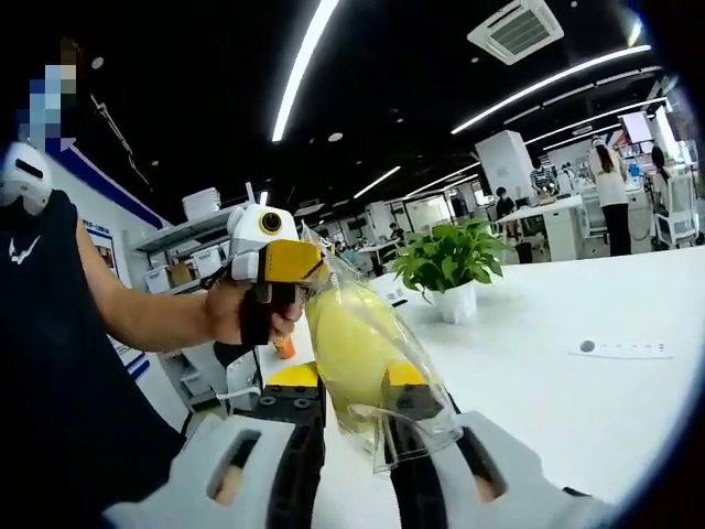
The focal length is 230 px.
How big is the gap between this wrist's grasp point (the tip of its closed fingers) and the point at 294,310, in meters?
0.10

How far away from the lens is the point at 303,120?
2578mm

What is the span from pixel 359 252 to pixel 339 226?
869mm

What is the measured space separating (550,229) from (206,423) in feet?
11.14

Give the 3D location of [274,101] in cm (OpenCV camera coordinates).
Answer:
(-87.5, -174.1, 201.6)

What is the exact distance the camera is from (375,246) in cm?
594.2

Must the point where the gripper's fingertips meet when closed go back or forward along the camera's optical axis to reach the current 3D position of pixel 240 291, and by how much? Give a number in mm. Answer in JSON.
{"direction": "forward", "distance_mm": 86}

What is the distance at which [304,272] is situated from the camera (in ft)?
0.44

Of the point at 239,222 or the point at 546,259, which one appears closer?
the point at 239,222

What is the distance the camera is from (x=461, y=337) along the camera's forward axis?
0.59m

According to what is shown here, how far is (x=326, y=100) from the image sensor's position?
7.455 ft

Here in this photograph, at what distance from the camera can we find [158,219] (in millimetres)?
2579

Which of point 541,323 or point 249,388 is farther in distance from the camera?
point 249,388

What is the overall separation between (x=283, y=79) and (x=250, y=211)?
7.473 ft

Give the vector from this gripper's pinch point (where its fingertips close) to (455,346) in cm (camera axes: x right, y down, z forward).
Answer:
(26.5, 18.2, 43.3)

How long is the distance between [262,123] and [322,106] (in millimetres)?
767

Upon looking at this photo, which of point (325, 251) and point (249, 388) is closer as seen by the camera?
point (325, 251)

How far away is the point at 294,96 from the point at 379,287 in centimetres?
196.7

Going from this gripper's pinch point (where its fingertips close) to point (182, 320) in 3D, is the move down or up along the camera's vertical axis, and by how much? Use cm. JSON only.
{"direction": "down", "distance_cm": 2.1}

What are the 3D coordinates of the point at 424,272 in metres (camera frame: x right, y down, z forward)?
(0.218, 0.040, 0.697)

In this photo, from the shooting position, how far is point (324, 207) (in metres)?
5.78

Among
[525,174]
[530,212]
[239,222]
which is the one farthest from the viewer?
[525,174]

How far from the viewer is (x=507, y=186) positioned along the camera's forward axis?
14.447 feet

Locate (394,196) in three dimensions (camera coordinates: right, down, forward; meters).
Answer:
(1.031, -1.607, 5.692)

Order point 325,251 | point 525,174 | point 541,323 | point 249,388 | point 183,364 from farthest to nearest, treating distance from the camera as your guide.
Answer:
1. point 525,174
2. point 183,364
3. point 249,388
4. point 541,323
5. point 325,251

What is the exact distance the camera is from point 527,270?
2.669 ft

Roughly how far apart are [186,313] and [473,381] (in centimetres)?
52.8
